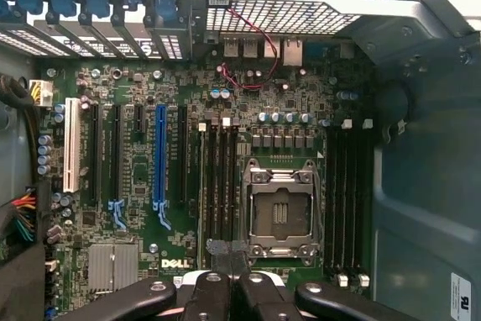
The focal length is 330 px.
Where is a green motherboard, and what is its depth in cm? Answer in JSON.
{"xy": [170, 128], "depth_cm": 31.7}
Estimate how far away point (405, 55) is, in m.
0.240
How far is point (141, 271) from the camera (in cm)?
31.4
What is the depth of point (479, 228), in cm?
20.2
